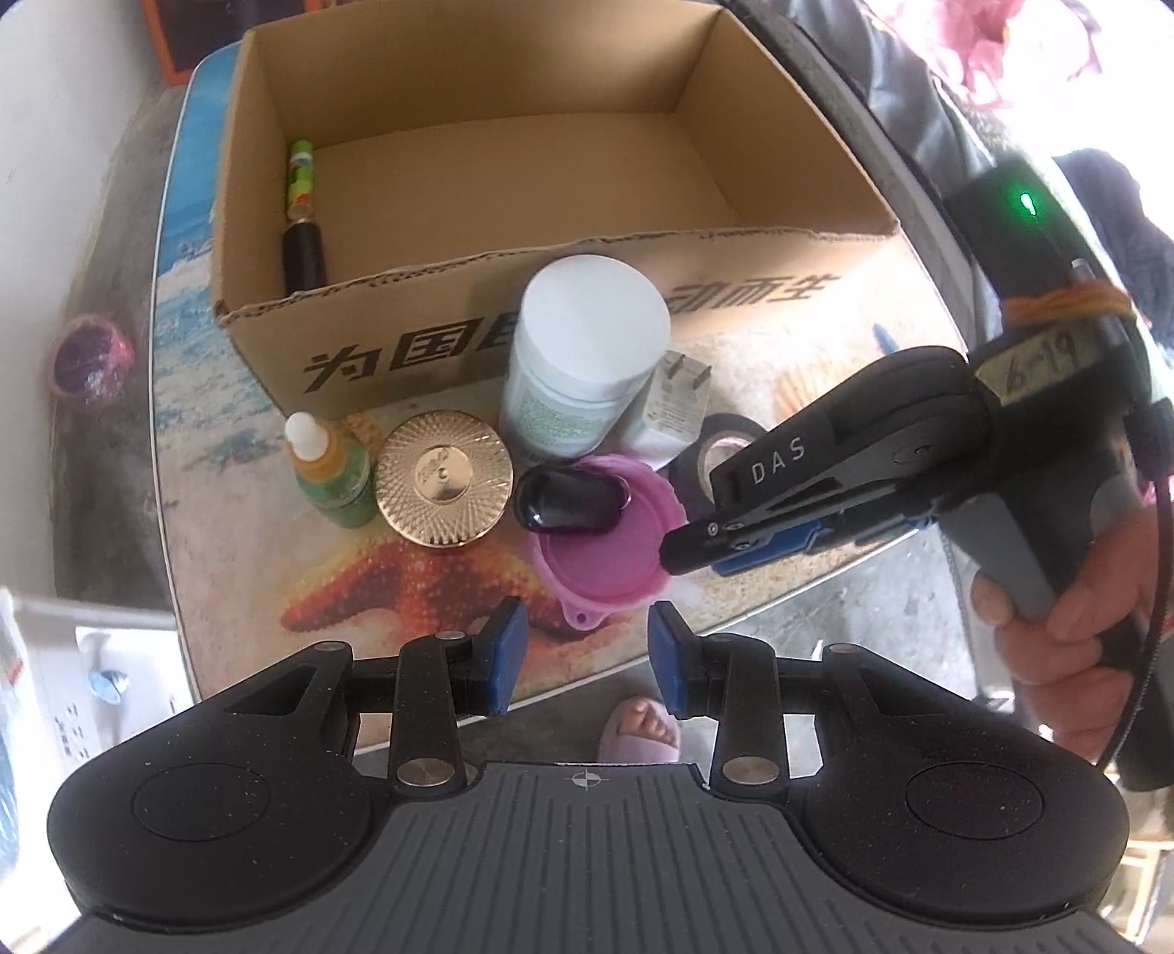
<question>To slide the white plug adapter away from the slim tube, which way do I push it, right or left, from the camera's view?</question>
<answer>right</answer>
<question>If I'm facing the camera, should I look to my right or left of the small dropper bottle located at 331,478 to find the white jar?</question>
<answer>left</answer>
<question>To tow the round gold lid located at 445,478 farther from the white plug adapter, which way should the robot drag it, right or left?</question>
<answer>left</answer>
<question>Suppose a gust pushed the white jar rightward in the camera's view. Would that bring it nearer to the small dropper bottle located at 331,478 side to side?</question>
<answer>no</answer>
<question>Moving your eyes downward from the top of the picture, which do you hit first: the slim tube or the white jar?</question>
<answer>the slim tube</answer>
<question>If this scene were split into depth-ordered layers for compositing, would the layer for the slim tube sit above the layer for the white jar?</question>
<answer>no</answer>
